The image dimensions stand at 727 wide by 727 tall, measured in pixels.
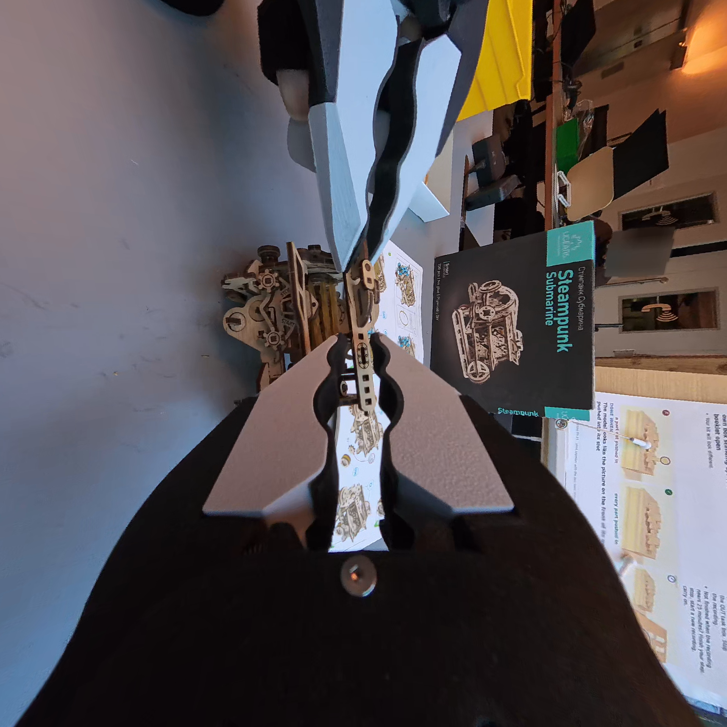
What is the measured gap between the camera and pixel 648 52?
178.90 inches

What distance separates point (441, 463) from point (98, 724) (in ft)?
0.22

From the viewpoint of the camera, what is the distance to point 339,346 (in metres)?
0.13

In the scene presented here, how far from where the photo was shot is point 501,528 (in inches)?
2.39

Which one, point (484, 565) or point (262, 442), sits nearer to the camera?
point (484, 565)

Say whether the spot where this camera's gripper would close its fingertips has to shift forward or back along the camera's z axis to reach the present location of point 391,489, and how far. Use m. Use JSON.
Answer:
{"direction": "back", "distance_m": 0.081}

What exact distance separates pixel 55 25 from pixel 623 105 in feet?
23.81

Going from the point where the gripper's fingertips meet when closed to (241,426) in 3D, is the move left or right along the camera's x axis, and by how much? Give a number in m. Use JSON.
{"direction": "left", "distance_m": 0.032}

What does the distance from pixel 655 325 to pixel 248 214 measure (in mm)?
4840

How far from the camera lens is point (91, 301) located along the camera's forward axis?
13.3cm

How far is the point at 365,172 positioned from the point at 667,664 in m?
0.52

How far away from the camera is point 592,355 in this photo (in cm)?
29.3

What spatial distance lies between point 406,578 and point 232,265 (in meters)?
0.18

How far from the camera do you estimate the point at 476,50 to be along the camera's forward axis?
13.9 centimetres

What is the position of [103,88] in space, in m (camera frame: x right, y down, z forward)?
(-0.116, -0.123, 0.136)

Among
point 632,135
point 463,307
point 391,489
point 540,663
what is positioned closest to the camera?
point 540,663

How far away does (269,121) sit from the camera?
0.672 ft

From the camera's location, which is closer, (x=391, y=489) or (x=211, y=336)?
(x=391, y=489)

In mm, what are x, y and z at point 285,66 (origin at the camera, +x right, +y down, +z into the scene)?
(-32, -121, 124)

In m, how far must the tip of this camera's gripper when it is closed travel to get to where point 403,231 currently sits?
0.24

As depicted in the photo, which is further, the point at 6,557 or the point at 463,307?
the point at 463,307

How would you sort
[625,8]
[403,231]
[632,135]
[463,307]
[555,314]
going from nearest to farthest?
1. [555,314]
2. [403,231]
3. [463,307]
4. [632,135]
5. [625,8]

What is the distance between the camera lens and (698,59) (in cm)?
429.2

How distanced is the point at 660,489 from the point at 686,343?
175.44 inches

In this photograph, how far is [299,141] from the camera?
14.7 cm

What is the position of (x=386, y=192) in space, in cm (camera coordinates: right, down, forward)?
(1.1, -8.2, 14.6)

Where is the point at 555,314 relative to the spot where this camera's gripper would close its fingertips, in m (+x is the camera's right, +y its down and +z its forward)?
(0.199, -0.038, 0.162)
